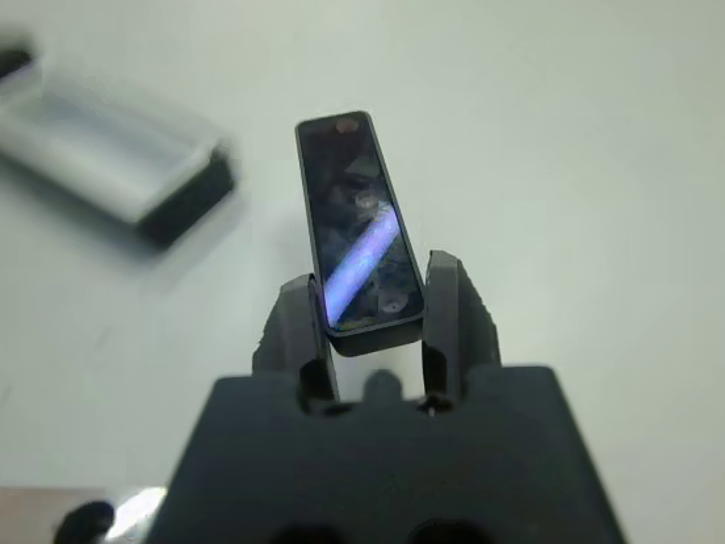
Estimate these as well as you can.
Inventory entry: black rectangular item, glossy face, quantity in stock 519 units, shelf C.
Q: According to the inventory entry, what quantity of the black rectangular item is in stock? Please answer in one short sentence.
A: The quantity in stock is 519 units.
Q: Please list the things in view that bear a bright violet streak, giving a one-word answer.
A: Block
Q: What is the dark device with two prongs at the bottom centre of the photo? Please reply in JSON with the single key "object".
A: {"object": "gripper"}
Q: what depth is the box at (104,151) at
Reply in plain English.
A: The box at (104,151) lies at roughly 7.0 inches from the camera.
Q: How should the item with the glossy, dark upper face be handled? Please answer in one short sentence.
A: It should be held gently by its sides so that the glossy face is not scratched.
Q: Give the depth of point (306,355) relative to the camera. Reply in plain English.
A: The camera is separated from point (306,355) by 3.1 inches.
